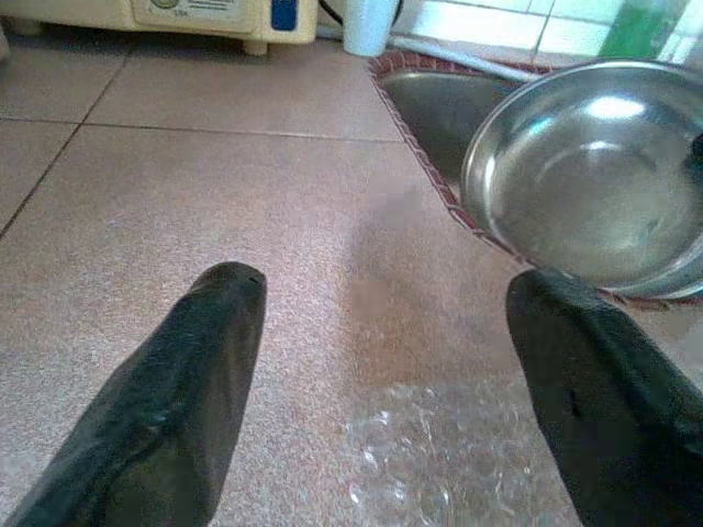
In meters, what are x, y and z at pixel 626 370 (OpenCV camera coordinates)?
(0.038, 0.015, 0.062)

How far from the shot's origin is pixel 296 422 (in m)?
0.13

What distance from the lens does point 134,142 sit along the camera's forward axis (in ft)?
0.75

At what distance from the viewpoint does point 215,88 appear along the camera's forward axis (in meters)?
0.29

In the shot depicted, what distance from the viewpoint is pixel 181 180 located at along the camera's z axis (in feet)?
0.69

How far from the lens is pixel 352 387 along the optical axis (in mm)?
139

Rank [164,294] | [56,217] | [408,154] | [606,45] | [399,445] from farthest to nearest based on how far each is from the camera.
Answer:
[606,45]
[408,154]
[56,217]
[164,294]
[399,445]

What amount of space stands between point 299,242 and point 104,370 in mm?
87

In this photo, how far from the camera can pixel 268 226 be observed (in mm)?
193

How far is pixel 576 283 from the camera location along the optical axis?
0.09 m

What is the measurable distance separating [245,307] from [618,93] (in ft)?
0.61

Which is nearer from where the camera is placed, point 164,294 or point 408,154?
point 164,294

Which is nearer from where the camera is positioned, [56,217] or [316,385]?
[316,385]

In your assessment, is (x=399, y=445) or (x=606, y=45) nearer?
(x=399, y=445)

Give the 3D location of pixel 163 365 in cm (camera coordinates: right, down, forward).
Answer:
(-2.6, 1.4, 6.1)

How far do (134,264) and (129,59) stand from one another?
0.699 ft

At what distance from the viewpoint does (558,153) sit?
191mm

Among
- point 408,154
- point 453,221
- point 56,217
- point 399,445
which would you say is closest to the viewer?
point 399,445

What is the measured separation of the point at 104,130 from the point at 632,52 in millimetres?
552

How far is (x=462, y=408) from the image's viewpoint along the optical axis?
0.14 metres

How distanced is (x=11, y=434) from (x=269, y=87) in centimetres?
25.9

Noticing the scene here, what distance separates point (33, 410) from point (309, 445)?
7.6 cm

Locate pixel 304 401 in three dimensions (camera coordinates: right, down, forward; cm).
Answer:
(-1.5, 4.2, 13.3)
